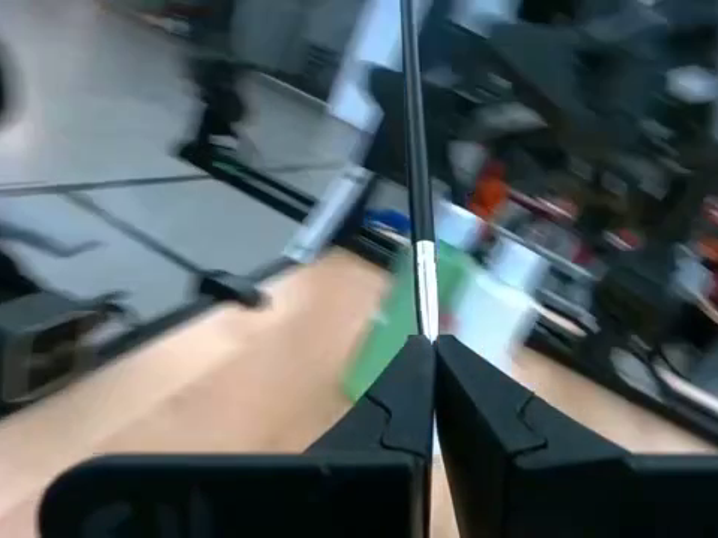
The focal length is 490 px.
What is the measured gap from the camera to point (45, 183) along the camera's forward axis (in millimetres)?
2270

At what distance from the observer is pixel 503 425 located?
0.06 metres

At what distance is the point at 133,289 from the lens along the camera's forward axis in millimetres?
1826

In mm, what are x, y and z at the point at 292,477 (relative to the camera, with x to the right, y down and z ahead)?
(-5, 15, 35)

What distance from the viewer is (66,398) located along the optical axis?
0.28 metres

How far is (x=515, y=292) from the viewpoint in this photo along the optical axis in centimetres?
30.0

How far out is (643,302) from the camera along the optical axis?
527 millimetres

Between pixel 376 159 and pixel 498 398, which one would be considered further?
pixel 376 159

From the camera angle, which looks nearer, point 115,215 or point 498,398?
point 498,398

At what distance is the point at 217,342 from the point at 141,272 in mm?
1727

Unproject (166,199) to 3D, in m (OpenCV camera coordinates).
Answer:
(-1.025, -0.372, 2.633)

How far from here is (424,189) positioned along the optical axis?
4.64 inches

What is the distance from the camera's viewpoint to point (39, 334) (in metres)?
0.24

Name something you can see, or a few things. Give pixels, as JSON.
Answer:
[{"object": "brush", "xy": [413, 196]}]

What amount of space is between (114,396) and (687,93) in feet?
1.07

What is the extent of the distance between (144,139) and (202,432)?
11.246ft

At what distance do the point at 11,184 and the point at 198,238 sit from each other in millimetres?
792

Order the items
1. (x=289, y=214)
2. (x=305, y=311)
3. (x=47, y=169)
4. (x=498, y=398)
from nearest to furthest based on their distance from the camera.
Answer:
(x=498, y=398), (x=305, y=311), (x=289, y=214), (x=47, y=169)
